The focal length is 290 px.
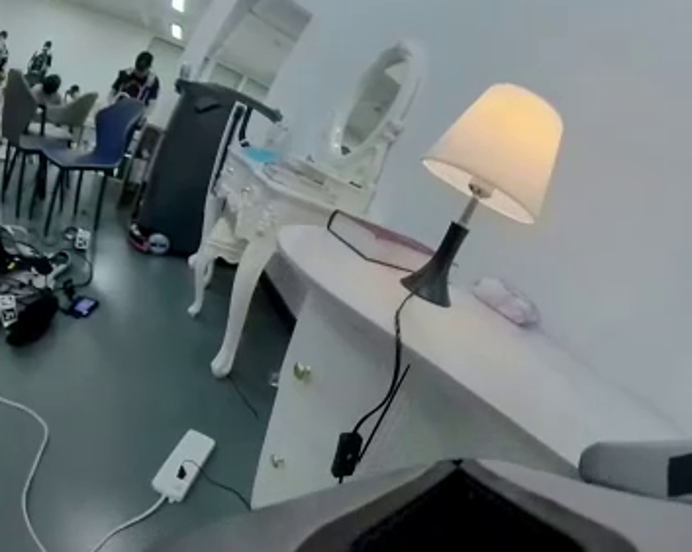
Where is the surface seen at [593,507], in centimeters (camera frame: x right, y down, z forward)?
(5.6, 5.7, 4.2)

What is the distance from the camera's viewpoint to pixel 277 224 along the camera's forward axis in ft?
3.37

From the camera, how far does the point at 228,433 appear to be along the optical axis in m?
0.94

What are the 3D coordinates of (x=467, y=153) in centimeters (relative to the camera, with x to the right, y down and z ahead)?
(15.6, -17.4, 37.4)

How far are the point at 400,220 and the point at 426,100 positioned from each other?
533 mm

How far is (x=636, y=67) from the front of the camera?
1.665 ft

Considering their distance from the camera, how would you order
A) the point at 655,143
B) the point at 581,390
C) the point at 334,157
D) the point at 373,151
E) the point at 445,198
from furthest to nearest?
1. the point at 334,157
2. the point at 373,151
3. the point at 445,198
4. the point at 655,143
5. the point at 581,390

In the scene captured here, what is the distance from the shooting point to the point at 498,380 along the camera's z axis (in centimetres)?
27.0

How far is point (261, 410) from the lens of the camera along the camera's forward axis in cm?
109.0

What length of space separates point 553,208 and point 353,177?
88.1 cm

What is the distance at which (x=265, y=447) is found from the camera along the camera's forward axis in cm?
59.1

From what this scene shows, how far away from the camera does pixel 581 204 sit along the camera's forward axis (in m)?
0.61

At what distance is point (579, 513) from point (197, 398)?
1.22 m

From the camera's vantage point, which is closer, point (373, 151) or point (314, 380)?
point (314, 380)

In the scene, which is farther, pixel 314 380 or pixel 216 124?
pixel 216 124

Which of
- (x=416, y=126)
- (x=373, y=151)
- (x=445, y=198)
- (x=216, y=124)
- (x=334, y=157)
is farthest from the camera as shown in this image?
(x=216, y=124)

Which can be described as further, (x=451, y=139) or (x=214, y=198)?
(x=214, y=198)

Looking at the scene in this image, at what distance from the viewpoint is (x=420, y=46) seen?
1.25 metres

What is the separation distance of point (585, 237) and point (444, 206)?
0.48m

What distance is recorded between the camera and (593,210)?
1.903 ft

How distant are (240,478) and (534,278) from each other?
3.389ft

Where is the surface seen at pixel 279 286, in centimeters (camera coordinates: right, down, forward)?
(-40.3, 6.1, 186.9)

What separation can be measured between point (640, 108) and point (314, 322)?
0.97 metres
